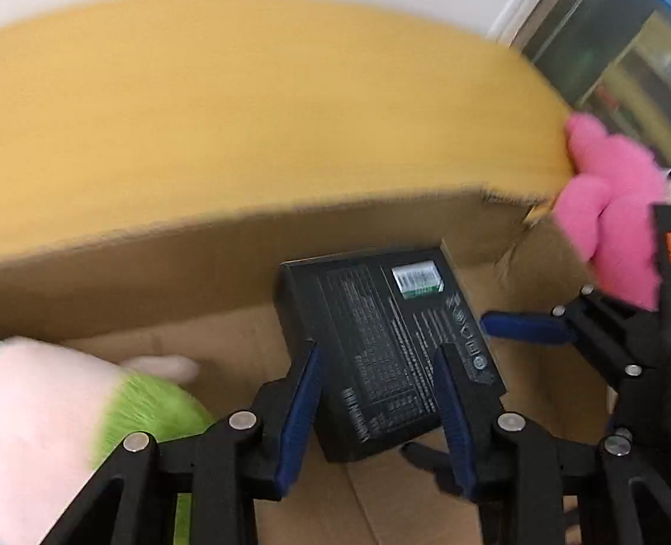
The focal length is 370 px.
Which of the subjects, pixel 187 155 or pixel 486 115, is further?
pixel 486 115

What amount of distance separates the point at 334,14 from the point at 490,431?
1.925 ft

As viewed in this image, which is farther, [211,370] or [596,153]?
[596,153]

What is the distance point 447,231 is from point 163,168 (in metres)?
0.21

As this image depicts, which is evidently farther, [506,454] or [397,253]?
[397,253]

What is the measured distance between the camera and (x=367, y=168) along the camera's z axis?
30.6 centimetres

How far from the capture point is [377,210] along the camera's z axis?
18.8 centimetres

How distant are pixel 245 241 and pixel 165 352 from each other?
0.281ft

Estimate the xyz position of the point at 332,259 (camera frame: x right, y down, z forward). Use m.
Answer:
(-0.001, -0.007, 0.198)

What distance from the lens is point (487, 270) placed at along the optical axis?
28.6 cm

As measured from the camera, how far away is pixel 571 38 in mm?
570

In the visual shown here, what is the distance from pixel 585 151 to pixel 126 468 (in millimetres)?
550

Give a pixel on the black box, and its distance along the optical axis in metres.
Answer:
(386, 358), 0.176 metres

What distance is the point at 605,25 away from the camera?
47.8 cm

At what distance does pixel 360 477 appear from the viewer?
186mm

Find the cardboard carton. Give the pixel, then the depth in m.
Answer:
(211, 260), 0.172 m

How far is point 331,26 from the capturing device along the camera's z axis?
0.44m

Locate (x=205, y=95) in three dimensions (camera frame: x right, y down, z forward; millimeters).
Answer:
(-127, -163, 299)

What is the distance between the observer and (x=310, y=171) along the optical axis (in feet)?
0.94
